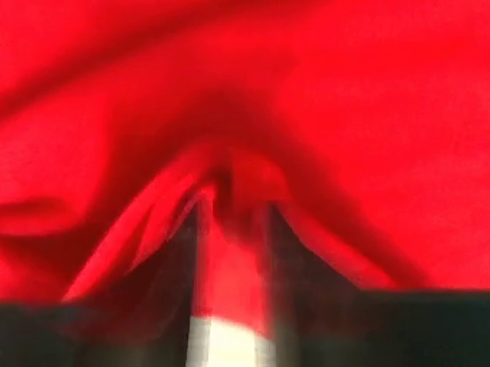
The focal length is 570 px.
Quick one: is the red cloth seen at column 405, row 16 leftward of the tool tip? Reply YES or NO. NO.
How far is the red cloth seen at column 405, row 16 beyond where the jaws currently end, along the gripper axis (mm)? 42 mm.
